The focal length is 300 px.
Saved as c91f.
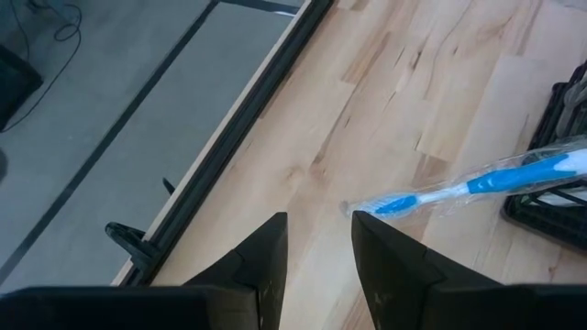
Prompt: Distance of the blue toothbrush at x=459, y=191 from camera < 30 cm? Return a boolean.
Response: True

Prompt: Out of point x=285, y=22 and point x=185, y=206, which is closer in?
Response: Point x=185, y=206

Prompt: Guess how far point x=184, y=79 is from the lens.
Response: 177.9 cm

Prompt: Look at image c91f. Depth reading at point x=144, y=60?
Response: 195.7 cm

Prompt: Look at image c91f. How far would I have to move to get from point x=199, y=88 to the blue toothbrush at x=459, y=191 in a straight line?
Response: 174.1 cm

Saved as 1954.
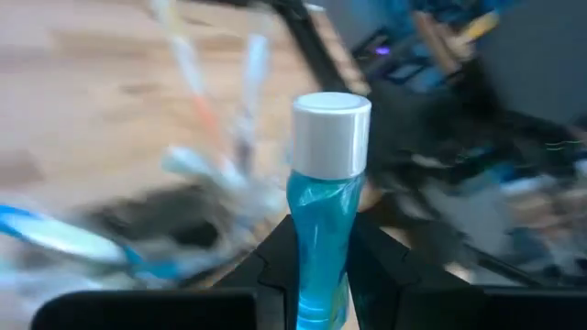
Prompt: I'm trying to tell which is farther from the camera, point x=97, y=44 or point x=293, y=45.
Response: Point x=293, y=45

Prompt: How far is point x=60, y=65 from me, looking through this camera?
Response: 28.9 cm

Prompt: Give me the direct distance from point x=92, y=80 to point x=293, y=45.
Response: 38.4 cm

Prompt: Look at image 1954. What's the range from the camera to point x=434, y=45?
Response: 160.3 cm

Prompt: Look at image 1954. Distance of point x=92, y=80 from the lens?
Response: 30.5 cm

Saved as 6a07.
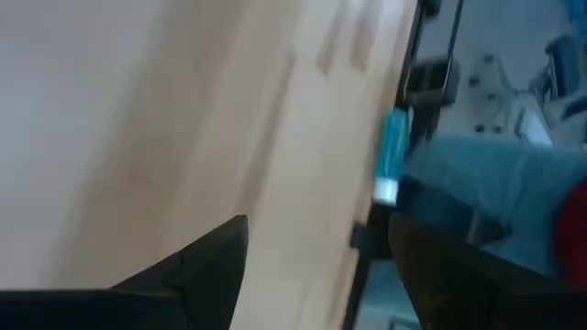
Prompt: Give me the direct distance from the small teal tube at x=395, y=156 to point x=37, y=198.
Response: 28.2 cm

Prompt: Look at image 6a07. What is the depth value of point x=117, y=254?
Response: 16.9 cm

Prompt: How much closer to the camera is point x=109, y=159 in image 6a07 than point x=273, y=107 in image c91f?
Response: 21.3 cm

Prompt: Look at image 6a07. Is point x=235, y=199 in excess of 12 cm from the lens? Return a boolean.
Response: True

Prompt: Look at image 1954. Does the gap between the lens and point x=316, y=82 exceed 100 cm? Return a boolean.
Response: False

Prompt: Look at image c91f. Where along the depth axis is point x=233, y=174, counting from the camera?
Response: 35.4 cm

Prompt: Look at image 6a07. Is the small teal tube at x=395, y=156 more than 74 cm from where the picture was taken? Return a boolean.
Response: False

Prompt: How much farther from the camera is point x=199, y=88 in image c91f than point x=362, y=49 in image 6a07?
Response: 140.9 cm

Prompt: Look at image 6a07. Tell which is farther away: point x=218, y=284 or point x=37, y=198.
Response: Point x=37, y=198

